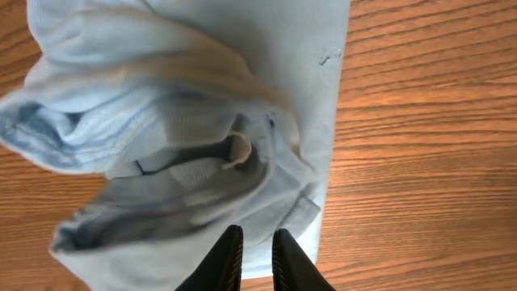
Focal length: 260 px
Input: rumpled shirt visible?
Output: yes
